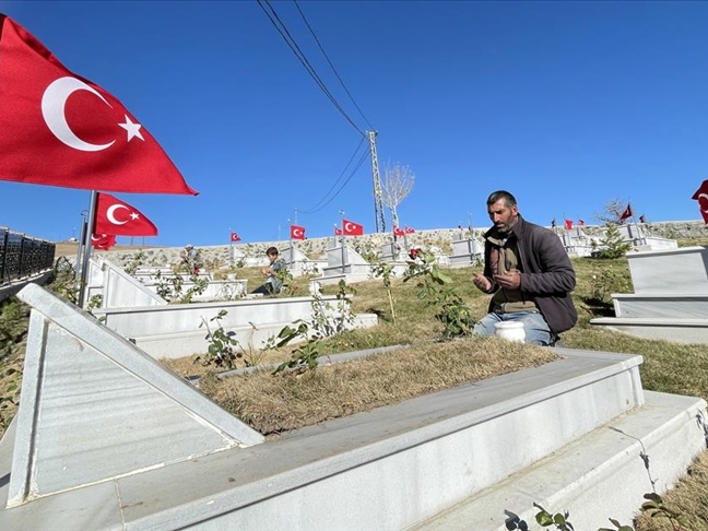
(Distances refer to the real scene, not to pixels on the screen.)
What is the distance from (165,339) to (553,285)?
5.38 m

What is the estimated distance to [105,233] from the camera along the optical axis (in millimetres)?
5490

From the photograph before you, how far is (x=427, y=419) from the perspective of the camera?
1.51 m

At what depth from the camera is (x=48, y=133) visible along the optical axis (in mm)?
1830

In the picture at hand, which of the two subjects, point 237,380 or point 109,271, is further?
point 109,271

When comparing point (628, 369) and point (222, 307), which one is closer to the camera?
point (628, 369)

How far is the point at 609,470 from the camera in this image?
1.67 meters

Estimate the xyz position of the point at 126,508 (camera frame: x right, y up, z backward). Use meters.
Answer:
(-0.64, -0.69, -1.00)

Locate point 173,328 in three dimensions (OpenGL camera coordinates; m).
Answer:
(-2.91, -1.02, -5.73)

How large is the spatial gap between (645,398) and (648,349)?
2865 millimetres

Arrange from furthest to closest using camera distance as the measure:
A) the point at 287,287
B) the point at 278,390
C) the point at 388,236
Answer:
1. the point at 388,236
2. the point at 287,287
3. the point at 278,390

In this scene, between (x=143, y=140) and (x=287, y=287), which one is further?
(x=287, y=287)

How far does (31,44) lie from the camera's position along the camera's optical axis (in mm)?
1815

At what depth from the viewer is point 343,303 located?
6.75m

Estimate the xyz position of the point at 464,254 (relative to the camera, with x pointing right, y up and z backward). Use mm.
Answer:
(5645, 553, -17766)

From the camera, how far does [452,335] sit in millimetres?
3635

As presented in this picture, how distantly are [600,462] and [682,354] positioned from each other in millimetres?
3952

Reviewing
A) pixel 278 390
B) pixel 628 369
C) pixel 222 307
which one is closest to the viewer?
pixel 278 390

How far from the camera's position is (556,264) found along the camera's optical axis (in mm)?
3191

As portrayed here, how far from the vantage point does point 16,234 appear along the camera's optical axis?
13759 mm

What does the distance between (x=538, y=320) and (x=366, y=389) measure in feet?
6.96

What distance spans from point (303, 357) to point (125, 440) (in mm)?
1021

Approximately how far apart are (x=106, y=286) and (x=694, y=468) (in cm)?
850
